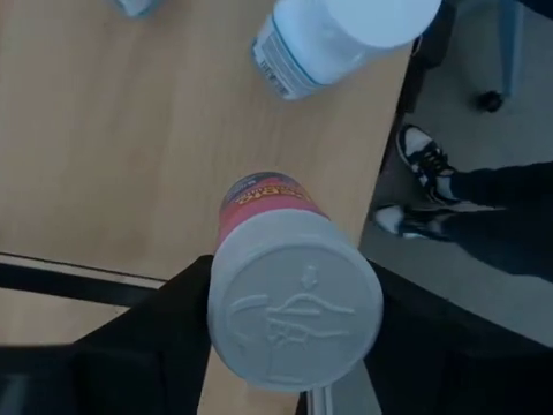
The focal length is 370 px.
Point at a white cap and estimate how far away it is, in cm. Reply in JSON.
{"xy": [296, 292], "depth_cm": 7.9}
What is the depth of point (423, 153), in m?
1.164
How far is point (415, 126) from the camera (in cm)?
115.2
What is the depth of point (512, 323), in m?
1.366
